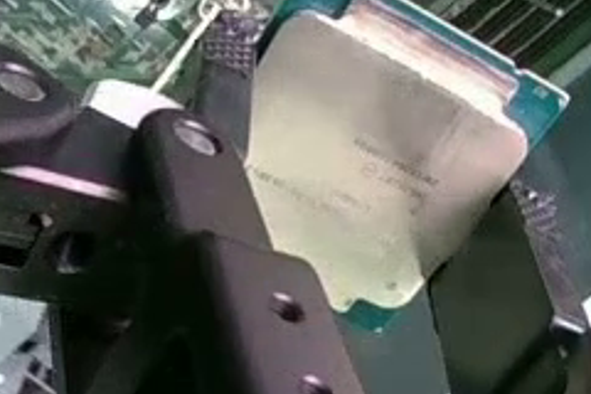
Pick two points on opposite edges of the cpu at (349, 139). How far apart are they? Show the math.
Real size ≈ 4.1 cm
Endpoints: (253, 82), (479, 218)
Size in pixels = √((479 − 253)² + (218 − 82)²) = 264 px
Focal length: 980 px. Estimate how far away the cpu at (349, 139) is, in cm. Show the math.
Depth = focal length × real size ÷ size in pixels = 980 × 4.1 ÷ 264 = 15.2 cm
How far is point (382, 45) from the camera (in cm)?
13.6
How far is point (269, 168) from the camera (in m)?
0.145
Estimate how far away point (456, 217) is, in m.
0.150
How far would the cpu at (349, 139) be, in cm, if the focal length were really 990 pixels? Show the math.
Depth = focal length × real size ÷ size in pixels = 990 × 4.1 ÷ 264 = 15.4 cm
